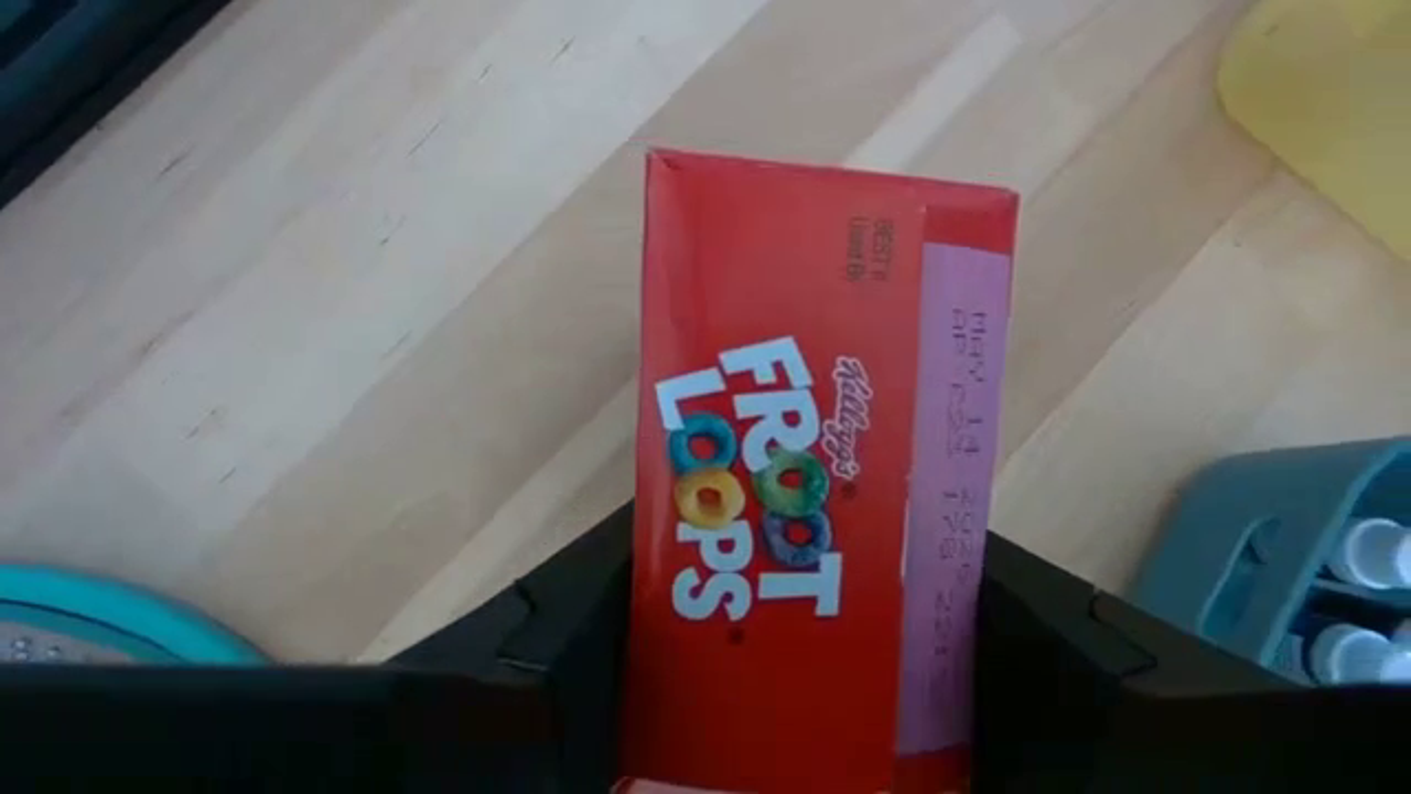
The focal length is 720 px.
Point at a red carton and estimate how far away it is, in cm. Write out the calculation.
Pixel: (825, 272)
Endpoints: (639, 465), (988, 496)
Apparent span = √((988 - 639)² + (496 - 465)²) = 350 px
True span ≈ 3.8 cm
Distance = focal length × true span / apparent span = 720 × 3.8 / 350 = 7.8 cm
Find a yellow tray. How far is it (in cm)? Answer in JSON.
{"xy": [1315, 69], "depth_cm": 19.8}
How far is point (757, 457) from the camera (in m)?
0.074
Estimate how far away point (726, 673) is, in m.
0.074
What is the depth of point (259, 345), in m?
0.186
